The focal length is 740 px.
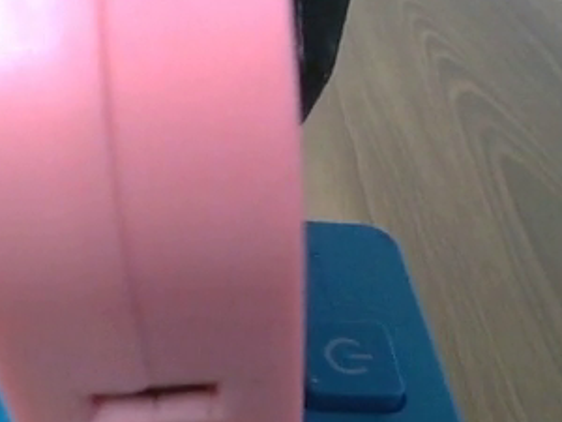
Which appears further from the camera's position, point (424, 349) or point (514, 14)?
point (514, 14)

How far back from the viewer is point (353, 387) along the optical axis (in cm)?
8.5

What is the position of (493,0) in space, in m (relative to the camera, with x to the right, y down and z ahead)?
(0.128, -0.127, 0.467)

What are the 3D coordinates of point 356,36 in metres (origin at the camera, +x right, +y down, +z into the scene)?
(0.040, -0.093, 0.408)

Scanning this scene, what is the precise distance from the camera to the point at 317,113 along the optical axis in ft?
1.10

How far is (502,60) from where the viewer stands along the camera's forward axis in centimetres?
39.5

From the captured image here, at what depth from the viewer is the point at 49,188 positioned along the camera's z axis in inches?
1.26

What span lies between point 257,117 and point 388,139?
0.29m

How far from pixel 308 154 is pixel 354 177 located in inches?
0.92

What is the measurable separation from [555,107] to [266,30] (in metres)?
0.35

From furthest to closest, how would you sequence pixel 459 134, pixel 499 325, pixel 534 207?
pixel 459 134, pixel 534 207, pixel 499 325

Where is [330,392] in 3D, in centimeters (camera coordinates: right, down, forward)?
(0.6, 2.1, 8.3)

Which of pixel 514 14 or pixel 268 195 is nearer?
pixel 268 195

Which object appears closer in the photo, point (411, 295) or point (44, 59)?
point (44, 59)

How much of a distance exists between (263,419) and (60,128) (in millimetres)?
25

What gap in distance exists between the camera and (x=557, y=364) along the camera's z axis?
0.723ft

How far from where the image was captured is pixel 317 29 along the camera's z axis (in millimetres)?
67

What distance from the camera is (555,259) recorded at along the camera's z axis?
26.2cm

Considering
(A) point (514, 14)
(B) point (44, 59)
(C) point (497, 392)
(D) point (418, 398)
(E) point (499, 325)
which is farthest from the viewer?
(A) point (514, 14)

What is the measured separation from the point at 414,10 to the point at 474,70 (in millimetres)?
81

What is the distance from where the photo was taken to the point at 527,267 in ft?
0.84

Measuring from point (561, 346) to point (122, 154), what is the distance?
220mm

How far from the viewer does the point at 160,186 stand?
3.3 centimetres
